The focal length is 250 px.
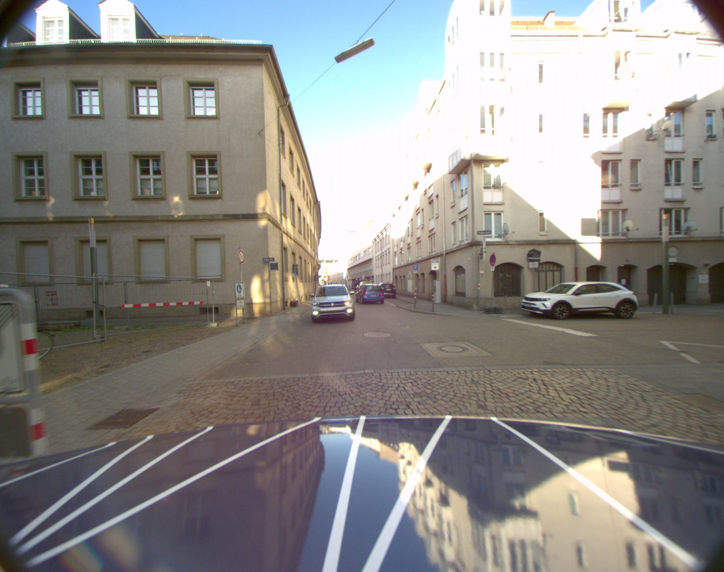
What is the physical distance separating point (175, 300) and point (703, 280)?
28.1 metres

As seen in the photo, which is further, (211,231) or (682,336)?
(211,231)

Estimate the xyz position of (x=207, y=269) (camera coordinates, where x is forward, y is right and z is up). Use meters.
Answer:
(13.40, -8.20, 1.04)

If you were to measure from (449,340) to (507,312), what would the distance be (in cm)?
820

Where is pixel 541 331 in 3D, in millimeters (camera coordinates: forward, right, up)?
(8633, 6052, -1430)

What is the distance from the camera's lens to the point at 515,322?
35.9ft

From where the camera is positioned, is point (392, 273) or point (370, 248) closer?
point (392, 273)

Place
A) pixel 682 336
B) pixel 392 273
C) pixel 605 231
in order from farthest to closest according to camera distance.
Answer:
1. pixel 392 273
2. pixel 605 231
3. pixel 682 336

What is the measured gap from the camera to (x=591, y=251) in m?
13.6

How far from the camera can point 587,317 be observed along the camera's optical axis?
1052cm

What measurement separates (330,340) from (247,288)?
7.46m

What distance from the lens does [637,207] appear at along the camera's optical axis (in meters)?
13.6

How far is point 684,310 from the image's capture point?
43.2 feet

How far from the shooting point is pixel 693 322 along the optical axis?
10.3m

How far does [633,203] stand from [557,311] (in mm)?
9152

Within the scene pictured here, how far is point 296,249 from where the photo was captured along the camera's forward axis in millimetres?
20465

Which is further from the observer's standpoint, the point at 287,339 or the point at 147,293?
the point at 147,293

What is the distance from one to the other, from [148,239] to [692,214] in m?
28.6

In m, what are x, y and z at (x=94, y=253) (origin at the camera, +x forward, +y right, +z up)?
(12.87, -13.63, 1.79)

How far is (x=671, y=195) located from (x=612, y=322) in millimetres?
9604

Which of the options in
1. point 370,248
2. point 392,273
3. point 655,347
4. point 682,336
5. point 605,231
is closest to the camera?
point 655,347

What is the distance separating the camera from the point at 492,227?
44.5ft

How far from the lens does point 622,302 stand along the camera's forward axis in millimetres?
10306
